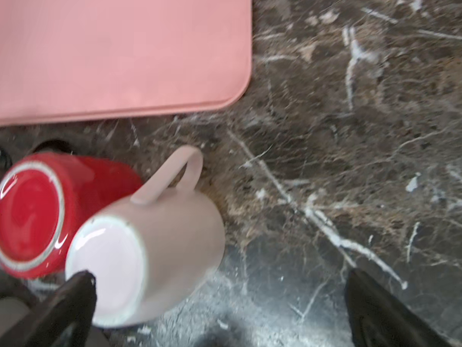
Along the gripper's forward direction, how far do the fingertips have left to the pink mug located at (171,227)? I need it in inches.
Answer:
The remaining forward travel before the fingers are even with the pink mug located at (171,227) is 2.2in.
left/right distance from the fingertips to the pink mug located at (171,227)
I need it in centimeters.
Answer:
In the left-right direction, the pink mug located at (171,227) is displaced from the claw by 3.0cm left.
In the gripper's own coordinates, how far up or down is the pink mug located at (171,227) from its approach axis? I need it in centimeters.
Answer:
The TCP, moving up or down in the gripper frame to center on the pink mug located at (171,227), needs to go 2.9cm down.
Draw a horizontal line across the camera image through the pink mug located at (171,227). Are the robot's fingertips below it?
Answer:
Yes.
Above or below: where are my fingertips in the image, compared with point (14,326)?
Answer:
In the image, the fingertips are above point (14,326).
